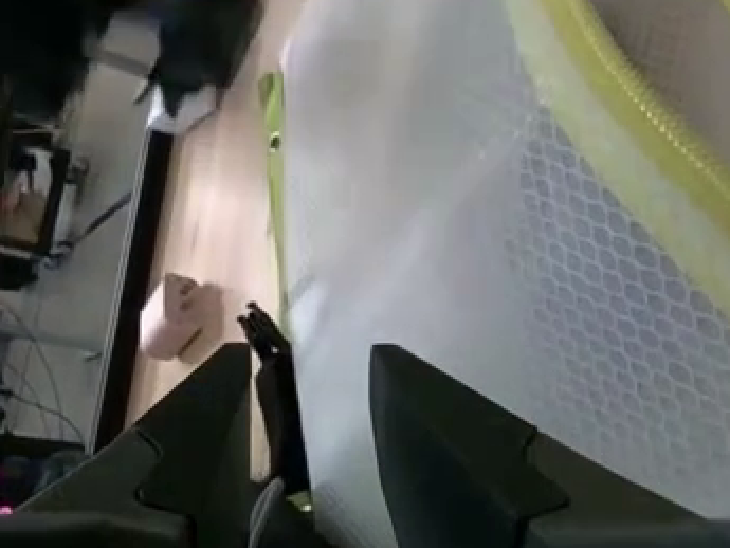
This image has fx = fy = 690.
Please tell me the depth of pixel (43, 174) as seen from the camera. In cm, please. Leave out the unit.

416.9

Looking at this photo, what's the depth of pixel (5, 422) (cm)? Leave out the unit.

310.7

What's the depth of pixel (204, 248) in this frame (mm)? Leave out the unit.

468

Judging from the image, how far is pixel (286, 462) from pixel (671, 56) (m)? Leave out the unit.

0.194

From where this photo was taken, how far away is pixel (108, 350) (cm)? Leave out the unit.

53.5

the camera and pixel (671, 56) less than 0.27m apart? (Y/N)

Y

